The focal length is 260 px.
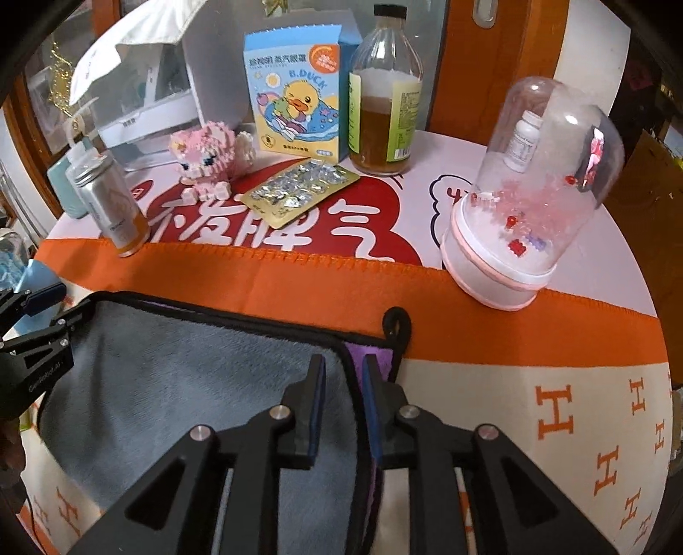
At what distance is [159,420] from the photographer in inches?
5.17

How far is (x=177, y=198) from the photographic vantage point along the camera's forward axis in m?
0.263

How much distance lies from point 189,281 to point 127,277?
0.293 ft

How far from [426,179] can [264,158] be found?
20.6 centimetres

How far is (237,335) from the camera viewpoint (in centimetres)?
16.5

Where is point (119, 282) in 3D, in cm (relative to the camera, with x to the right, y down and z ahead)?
(-23.1, -1.1, 19.8)

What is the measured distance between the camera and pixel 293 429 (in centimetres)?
6.9

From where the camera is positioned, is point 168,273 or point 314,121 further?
point 314,121

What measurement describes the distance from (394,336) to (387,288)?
41mm

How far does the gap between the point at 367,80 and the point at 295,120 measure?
0.348ft

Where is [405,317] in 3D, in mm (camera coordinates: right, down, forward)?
(45, 17, 181)

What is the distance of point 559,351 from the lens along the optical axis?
16.6 cm

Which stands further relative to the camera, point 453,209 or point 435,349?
point 453,209

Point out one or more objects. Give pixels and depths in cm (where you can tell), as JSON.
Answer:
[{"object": "glass bottle", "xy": [384, 94]}, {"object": "grey towel", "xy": [184, 376], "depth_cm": 14.9}, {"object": "blue duck box", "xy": [295, 89], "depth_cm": 21.8}, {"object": "clear dome", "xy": [533, 192]}, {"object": "foil blister pack", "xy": [298, 192], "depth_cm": 24.8}]

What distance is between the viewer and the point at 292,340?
0.163 metres

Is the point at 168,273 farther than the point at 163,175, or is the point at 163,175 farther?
the point at 163,175

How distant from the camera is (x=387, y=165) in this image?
260mm

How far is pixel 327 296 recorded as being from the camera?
0.632 ft
